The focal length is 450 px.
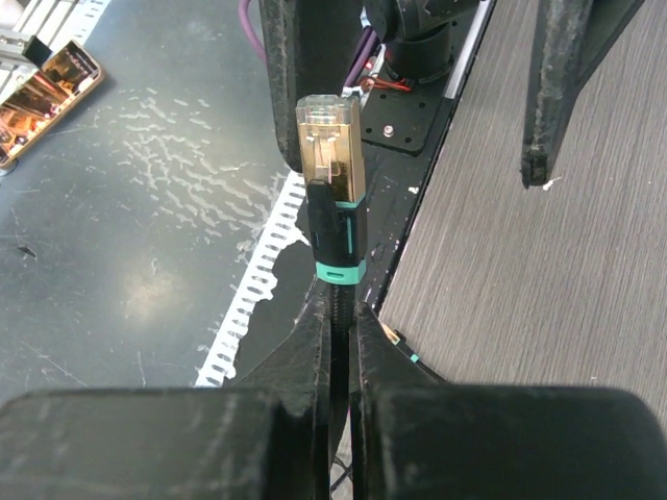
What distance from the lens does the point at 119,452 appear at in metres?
0.032

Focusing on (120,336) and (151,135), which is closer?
(120,336)

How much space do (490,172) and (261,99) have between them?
0.825ft

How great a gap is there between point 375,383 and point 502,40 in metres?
0.465

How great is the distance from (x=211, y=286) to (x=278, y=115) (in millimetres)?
343

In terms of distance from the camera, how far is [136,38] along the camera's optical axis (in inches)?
22.04

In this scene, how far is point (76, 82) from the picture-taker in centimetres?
54.0

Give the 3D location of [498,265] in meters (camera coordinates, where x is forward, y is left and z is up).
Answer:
(0.378, -0.141, -0.013)

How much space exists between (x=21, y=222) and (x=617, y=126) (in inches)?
24.24

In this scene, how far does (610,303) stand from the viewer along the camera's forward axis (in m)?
0.348

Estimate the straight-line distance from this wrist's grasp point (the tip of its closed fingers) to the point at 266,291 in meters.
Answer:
0.275

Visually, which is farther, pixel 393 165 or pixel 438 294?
pixel 393 165

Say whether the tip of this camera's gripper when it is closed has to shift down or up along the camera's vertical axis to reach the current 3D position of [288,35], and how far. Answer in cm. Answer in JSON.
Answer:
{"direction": "up", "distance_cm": 6.9}

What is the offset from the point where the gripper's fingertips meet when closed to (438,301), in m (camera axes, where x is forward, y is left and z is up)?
(0.231, -0.086, -0.024)

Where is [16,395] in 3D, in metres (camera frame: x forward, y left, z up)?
(0.442, 0.306, -0.141)

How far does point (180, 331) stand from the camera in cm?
42.3

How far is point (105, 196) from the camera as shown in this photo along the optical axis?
49.3 centimetres

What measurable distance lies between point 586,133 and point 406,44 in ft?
0.590

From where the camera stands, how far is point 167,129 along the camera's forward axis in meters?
0.503

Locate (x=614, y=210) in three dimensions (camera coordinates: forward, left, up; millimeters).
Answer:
(370, -238, 33)

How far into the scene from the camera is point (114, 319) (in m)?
0.443

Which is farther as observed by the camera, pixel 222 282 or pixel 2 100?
pixel 2 100

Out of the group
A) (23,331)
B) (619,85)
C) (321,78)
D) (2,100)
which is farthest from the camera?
(2,100)

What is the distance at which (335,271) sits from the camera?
107mm

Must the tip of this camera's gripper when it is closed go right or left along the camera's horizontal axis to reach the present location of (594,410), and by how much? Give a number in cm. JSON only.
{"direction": "right", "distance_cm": 1.6}

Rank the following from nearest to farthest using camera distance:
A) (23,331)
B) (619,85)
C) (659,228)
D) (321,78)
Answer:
(321,78) → (659,228) → (619,85) → (23,331)

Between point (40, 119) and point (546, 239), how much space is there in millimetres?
565
